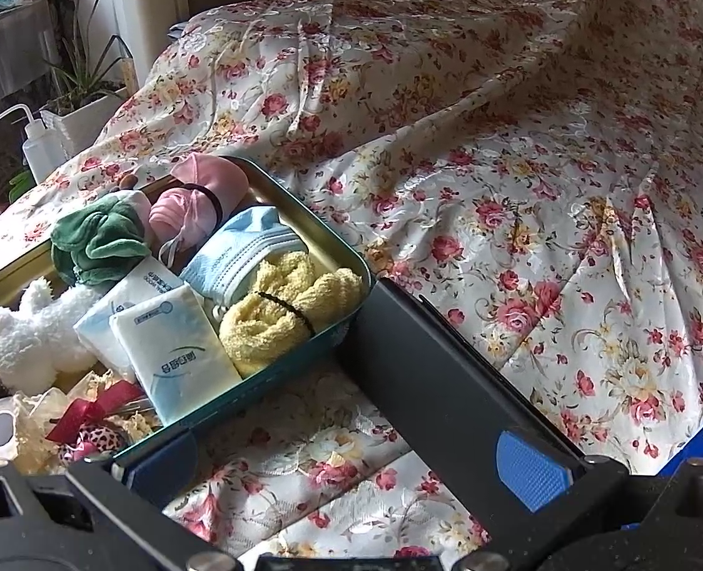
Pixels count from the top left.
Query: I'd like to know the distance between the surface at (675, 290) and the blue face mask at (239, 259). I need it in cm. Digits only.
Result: 32.7
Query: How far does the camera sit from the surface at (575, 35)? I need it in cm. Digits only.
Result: 50.3
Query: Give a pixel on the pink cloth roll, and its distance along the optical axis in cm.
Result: (199, 196), 32.5 cm
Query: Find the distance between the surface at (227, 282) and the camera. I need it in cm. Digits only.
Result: 28.6
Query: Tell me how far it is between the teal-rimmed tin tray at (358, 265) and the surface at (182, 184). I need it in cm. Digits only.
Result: 17.1
